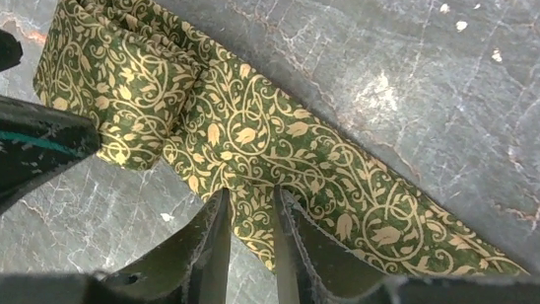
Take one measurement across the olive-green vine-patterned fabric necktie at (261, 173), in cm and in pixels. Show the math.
Physical size ≈ 4.8 cm
Edges: (233, 215), (306, 109)
Size in pixels = √((306 - 233)² + (215 - 109)²) = 129 px
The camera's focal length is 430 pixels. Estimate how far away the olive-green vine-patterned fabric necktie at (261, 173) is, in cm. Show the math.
Depth = focal length · physical size / size in pixels = 430 · 4.8 / 129 = 16.0 cm
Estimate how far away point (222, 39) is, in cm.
16.7
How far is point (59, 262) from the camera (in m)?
0.220
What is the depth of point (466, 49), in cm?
12.5
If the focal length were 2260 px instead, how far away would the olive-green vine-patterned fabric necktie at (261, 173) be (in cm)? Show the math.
Depth = focal length · physical size / size in pixels = 2260 · 4.8 / 129 = 84.1 cm
